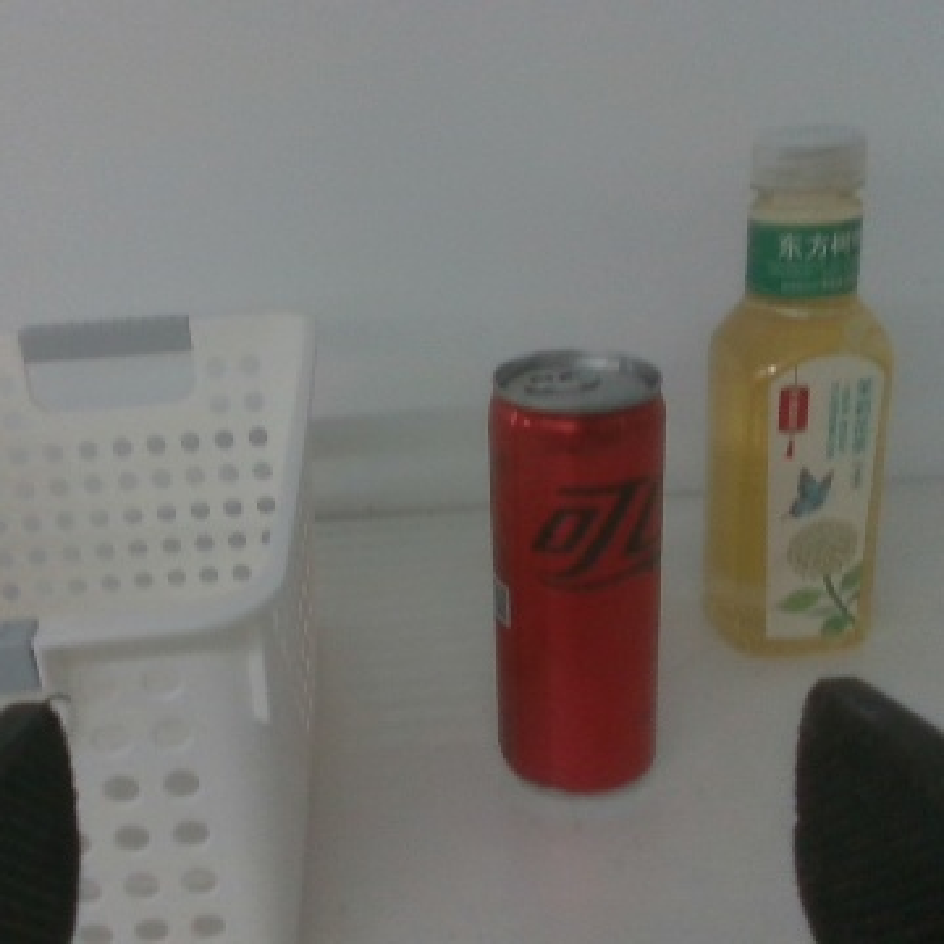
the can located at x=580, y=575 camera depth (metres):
0.380
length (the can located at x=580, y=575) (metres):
0.156
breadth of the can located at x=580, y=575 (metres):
0.054
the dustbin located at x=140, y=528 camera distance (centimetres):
53.2
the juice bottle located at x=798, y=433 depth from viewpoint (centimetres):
45.9
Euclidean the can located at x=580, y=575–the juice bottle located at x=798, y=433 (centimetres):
13.3
